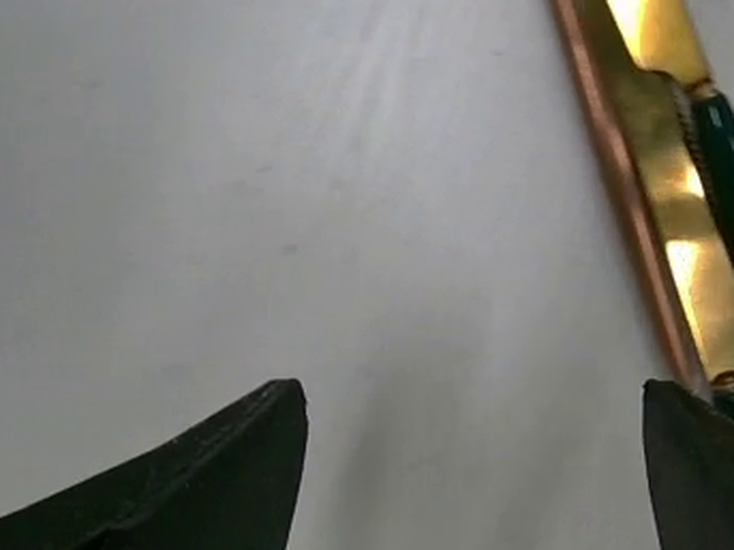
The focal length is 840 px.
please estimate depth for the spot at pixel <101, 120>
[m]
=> 0.227m
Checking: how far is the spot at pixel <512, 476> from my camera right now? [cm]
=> 21.9cm
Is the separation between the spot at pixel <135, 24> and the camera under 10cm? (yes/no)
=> no
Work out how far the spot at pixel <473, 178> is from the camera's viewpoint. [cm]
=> 21.3cm
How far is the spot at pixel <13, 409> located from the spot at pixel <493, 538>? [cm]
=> 13.3cm
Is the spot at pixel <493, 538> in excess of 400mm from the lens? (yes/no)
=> no
